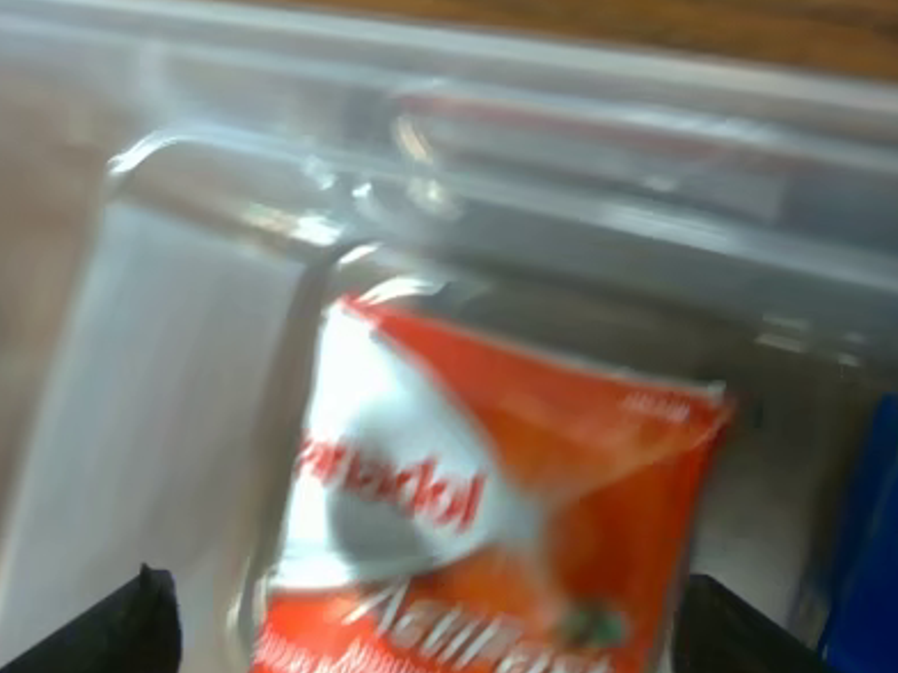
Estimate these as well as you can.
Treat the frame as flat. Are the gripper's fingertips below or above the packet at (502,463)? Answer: below
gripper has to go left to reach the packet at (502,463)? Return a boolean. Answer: false
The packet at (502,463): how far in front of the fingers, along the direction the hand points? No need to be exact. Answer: approx. 1 in
